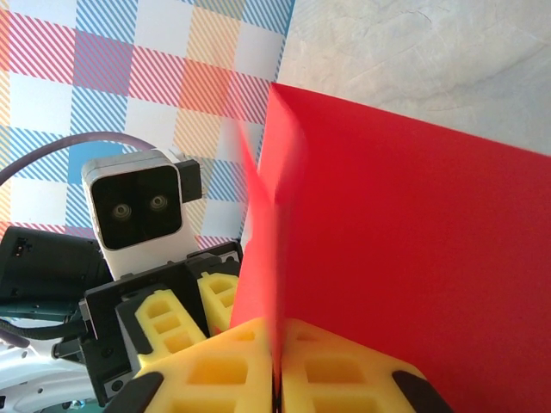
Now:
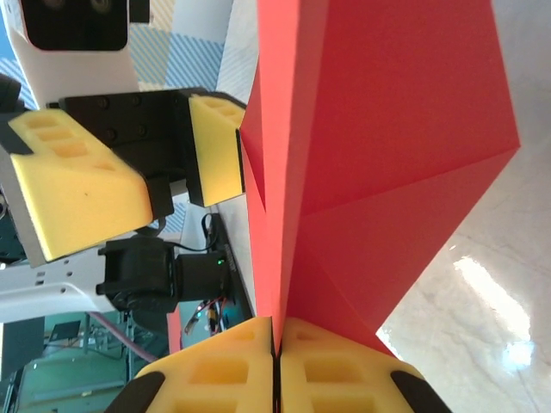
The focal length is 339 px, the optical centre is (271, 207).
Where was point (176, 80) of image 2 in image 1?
[217, 194]
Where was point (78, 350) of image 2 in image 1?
out of view
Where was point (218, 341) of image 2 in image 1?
on the gripper
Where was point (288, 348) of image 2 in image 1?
on the gripper
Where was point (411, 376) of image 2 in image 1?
on the gripper
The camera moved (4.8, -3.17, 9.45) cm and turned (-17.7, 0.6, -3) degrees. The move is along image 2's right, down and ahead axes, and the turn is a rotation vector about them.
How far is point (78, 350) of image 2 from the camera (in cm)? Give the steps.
Match in image 1: out of view, so can't triangulate
Depth ≈ 284.1 cm
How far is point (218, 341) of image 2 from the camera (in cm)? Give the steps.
Match in image 1: it moves with the camera, so can't triangulate
Depth ≈ 7.5 cm
